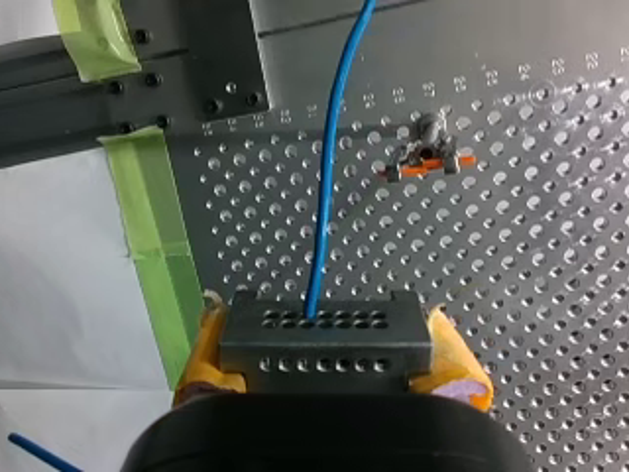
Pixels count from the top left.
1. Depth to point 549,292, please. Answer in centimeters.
41.5 centimeters
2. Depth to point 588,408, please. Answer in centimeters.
43.2 centimeters
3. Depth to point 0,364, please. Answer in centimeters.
54.3 centimeters
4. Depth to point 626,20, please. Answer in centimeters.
36.2 centimeters
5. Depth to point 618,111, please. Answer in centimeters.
37.6 centimeters
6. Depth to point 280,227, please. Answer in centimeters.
44.2 centimeters
